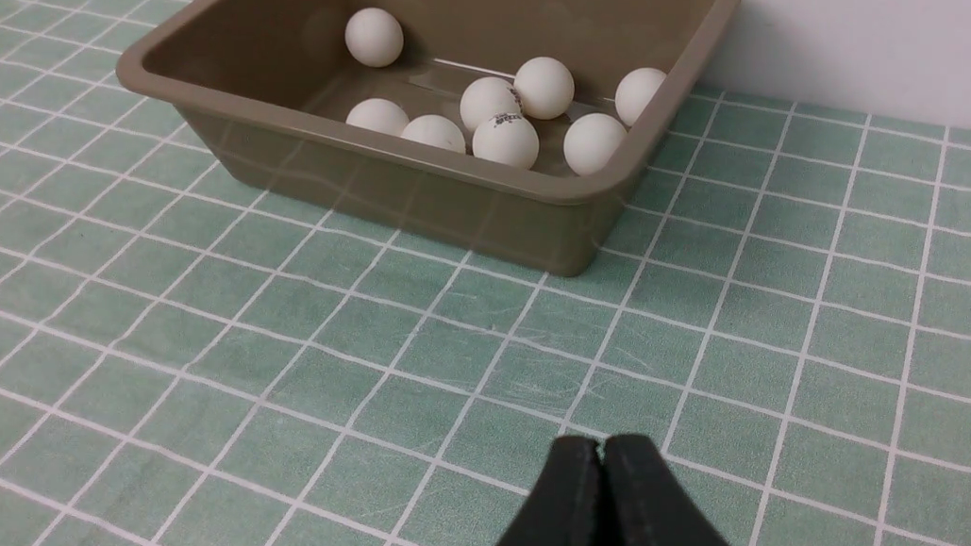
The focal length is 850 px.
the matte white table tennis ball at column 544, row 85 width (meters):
0.036
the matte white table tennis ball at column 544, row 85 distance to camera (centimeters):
54.1
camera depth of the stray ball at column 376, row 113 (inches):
20.0
